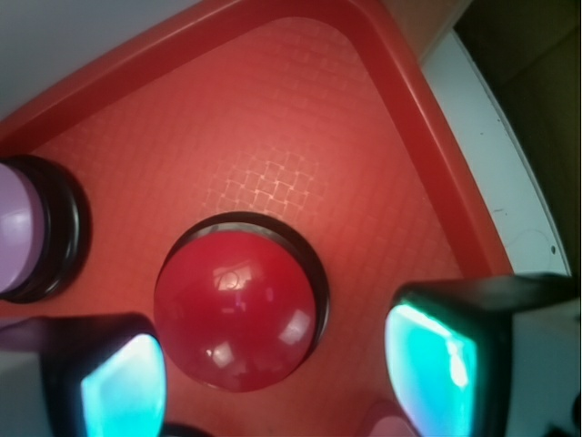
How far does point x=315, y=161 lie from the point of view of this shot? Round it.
6 in.
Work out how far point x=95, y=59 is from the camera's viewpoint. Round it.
6 in.
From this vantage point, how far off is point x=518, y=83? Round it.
6 in.
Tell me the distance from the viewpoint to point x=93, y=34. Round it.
5 in.
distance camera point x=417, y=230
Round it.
6 in.
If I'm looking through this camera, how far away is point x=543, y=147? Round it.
6 in.
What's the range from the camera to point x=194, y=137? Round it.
6 in.
